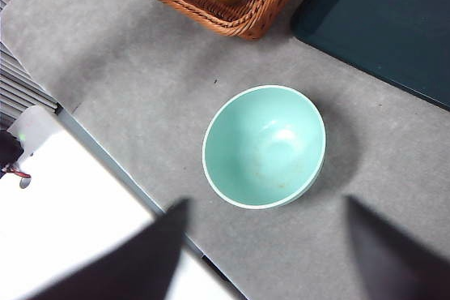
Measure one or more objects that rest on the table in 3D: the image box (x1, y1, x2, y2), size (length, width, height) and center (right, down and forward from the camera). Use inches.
- mint green bowl: [202, 85, 325, 209], [4.7, 4.2, 2.1], [1.7, 0.0, 14.2] in

